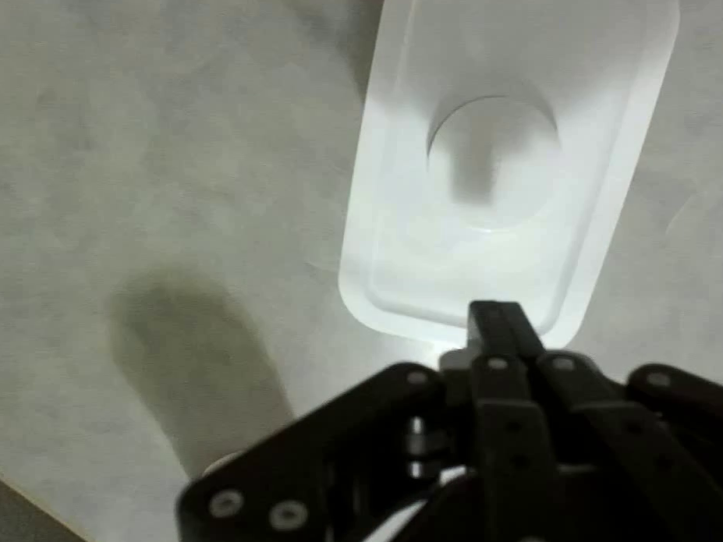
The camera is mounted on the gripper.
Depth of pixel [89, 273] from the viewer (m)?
0.451 meters
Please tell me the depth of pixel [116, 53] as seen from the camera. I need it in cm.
39.6 centimeters
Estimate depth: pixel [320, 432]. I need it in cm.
10.2 centimeters
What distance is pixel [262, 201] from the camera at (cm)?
41.2 centimeters
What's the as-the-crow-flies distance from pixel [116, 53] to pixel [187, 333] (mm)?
205 millimeters
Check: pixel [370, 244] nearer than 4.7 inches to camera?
No
